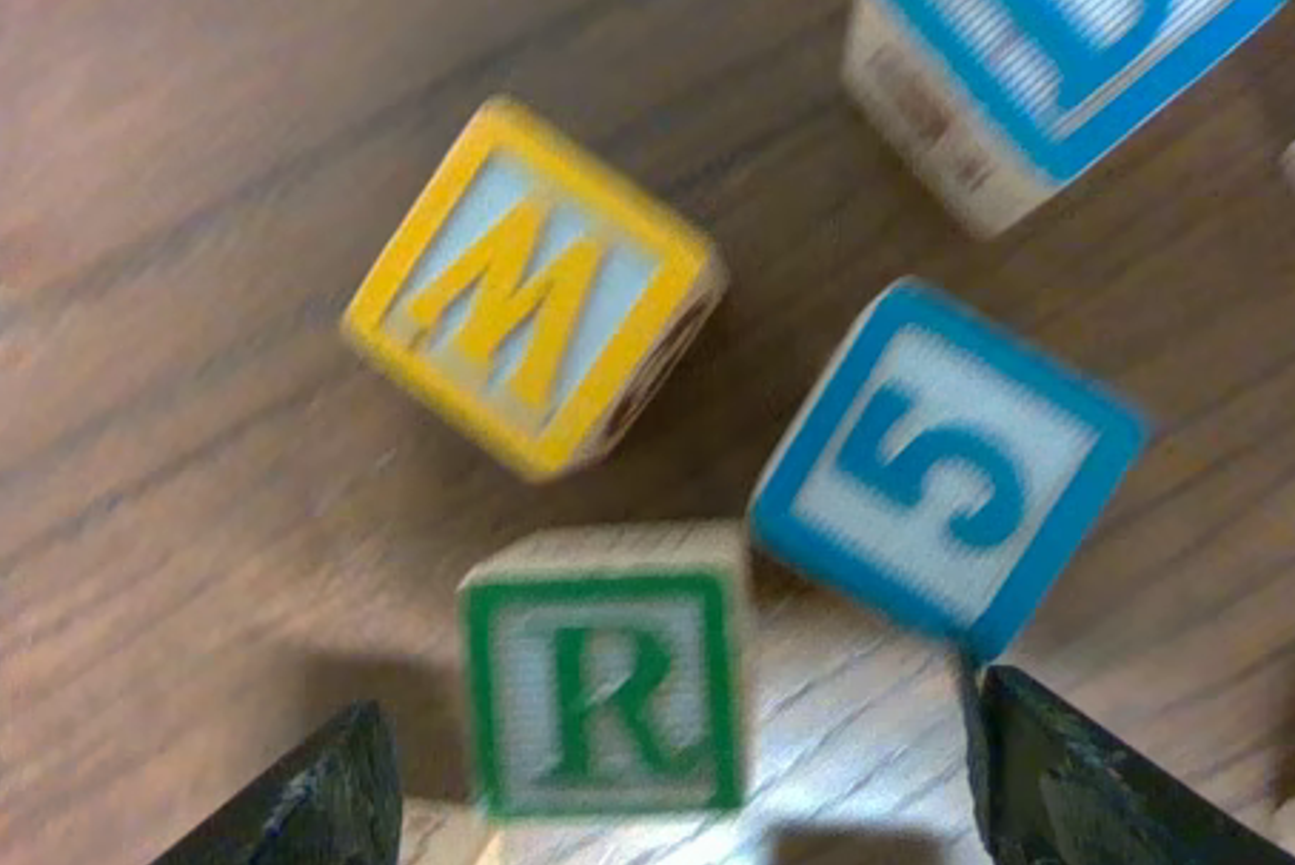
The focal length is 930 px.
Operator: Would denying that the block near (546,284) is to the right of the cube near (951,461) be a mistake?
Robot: no
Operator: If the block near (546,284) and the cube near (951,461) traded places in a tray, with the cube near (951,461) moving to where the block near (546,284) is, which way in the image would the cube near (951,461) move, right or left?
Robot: left
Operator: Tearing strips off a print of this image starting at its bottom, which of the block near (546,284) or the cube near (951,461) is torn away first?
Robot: the cube
